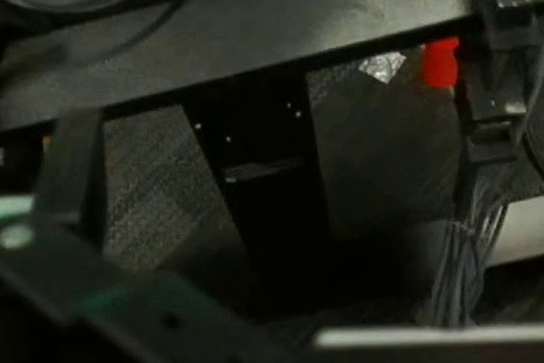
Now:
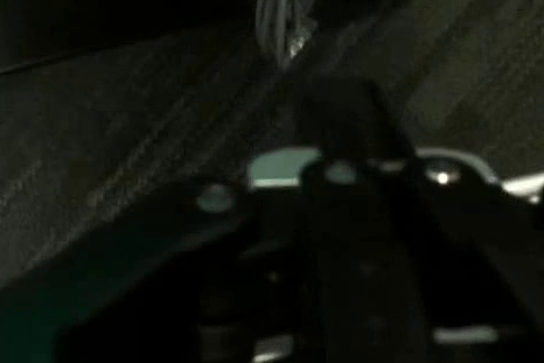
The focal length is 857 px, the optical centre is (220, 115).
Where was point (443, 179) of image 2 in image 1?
on the gripper
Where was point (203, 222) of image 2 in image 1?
on the gripper
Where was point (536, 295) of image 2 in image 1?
on the gripper
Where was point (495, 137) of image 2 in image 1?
out of view
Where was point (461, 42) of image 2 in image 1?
out of view
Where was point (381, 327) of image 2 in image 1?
on the gripper
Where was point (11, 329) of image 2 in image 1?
on the gripper
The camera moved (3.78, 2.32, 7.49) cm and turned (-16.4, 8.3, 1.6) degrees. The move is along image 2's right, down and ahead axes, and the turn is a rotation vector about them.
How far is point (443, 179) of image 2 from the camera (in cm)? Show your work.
Same point in image 1: it moves with the camera, so can't triangulate
Depth by eye ≈ 12.9 cm
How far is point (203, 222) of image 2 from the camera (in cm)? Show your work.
Same point in image 1: it moves with the camera, so can't triangulate
Depth by eye ≈ 11.7 cm
